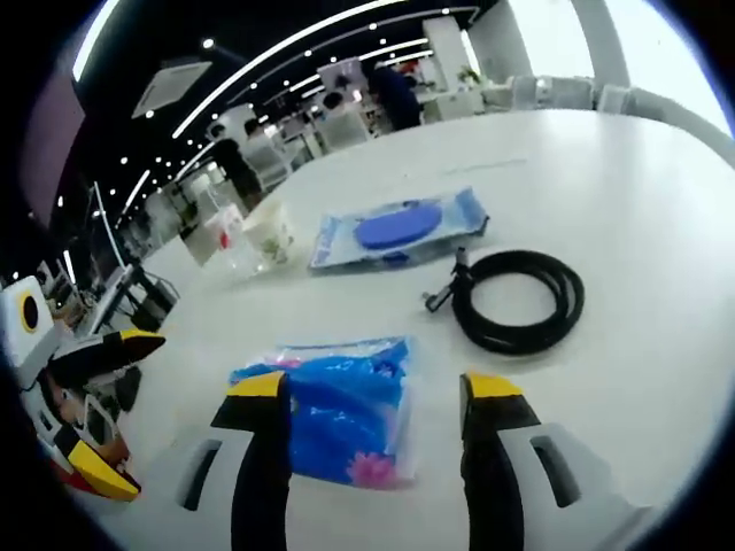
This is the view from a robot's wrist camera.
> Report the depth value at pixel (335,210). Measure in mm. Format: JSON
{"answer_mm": 425}
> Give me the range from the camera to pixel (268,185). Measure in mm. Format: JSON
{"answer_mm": 2597}
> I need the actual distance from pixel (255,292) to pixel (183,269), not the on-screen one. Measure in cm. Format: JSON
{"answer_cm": 187}
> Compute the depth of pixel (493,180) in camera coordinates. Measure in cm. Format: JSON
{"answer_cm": 32}
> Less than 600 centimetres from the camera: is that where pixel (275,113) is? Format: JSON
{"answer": true}
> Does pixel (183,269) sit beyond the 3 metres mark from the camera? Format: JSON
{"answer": false}
